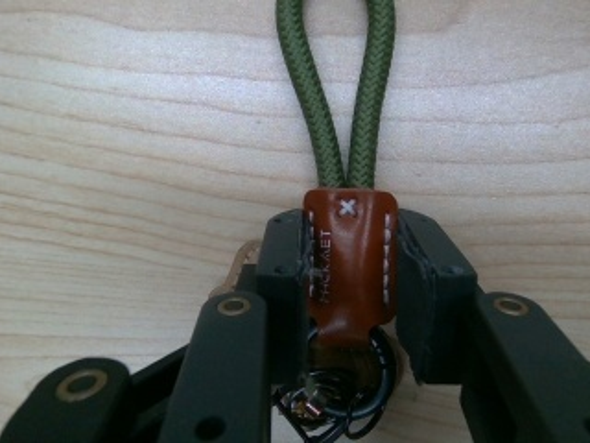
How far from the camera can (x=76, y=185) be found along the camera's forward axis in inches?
4.82

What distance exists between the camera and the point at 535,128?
10.2cm

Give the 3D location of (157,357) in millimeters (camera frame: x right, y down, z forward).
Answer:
(-41, 41, 123)

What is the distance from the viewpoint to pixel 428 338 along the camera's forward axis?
7.3cm

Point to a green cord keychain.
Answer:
(371,102)

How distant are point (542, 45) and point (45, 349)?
168 millimetres

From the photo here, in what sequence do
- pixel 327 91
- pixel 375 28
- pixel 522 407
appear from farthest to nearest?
pixel 327 91, pixel 375 28, pixel 522 407

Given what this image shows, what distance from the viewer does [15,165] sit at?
12.5cm

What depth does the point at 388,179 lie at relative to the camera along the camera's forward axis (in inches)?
4.26

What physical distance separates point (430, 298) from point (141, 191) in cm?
8.8

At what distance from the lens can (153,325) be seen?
0.122 metres

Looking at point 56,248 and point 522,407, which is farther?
point 56,248

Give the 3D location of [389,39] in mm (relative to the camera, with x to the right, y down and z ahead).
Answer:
(23, -43, 93)

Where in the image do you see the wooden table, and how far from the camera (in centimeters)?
(65, 139), 12.2 centimeters

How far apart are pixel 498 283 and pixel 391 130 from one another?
0.167ft

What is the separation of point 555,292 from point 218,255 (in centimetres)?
9.4

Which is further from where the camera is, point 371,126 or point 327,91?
point 327,91

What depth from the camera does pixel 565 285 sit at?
0.339 ft

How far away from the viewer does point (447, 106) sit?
0.343 feet
